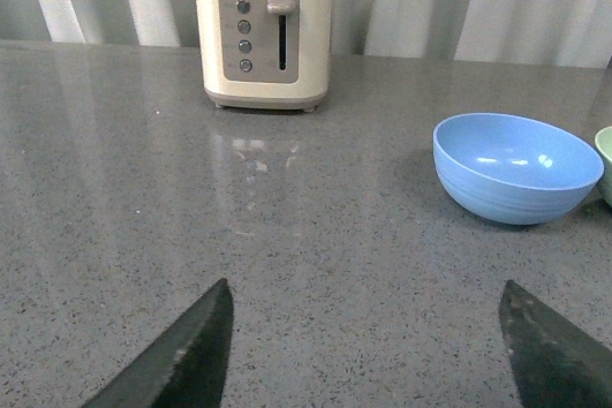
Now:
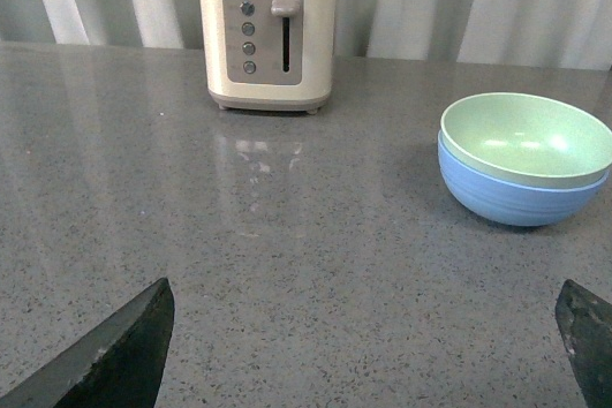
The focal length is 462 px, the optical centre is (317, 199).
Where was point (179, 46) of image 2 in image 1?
[175, 44]
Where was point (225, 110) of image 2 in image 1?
[221, 108]
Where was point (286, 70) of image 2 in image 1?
[282, 69]
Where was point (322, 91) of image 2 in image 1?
[318, 89]
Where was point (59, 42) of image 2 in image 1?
[54, 40]
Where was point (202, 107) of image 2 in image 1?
[198, 106]
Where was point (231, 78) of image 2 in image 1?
[227, 77]
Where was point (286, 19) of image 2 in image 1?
[282, 16]
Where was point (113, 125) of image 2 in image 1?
[109, 123]
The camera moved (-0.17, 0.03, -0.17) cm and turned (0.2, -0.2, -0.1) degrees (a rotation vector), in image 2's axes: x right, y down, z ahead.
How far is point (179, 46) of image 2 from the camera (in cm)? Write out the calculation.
Match in image 1: (175, 44)
Lens distortion: small
Corrected for the turn = (175, 44) rotated by (-0.2, 0.2, 0.1) degrees = (177, 46)
Parallax in x = 177 - 179 = -2 px, too small to triangulate
Depth by eye ≈ 79.5 cm
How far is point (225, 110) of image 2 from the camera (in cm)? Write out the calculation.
Match in image 1: (221, 108)
Lens distortion: small
Corrected for the turn = (221, 108) rotated by (-0.2, 0.2, 0.1) degrees = (223, 110)
Parallax in x = 223 - 225 = -2 px, too small to triangulate
Depth by eye ≈ 56.9 cm
